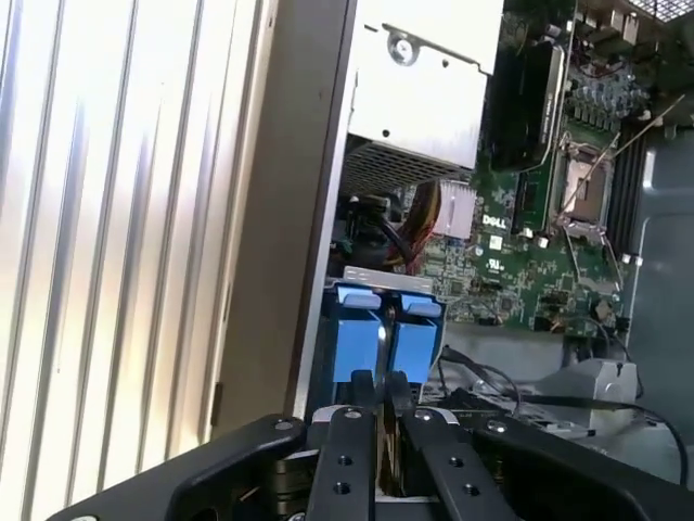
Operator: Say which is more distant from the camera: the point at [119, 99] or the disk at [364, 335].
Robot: Depth comparison of the point at [119, 99] and the disk at [364, 335]: the farther is the point at [119, 99].
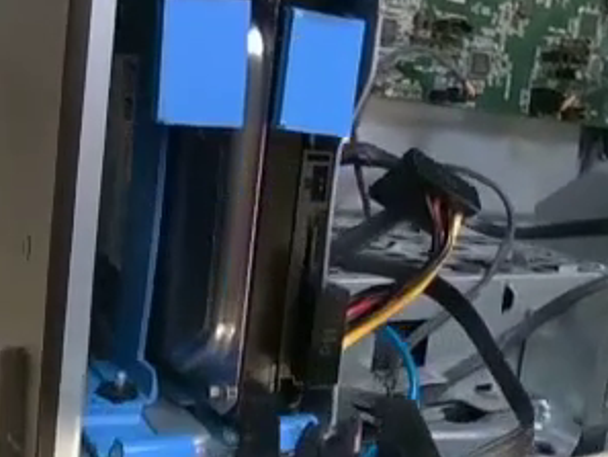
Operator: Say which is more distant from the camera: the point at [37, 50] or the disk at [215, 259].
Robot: Depth comparison of the point at [37, 50] and the disk at [215, 259]: the farther is the disk at [215, 259].
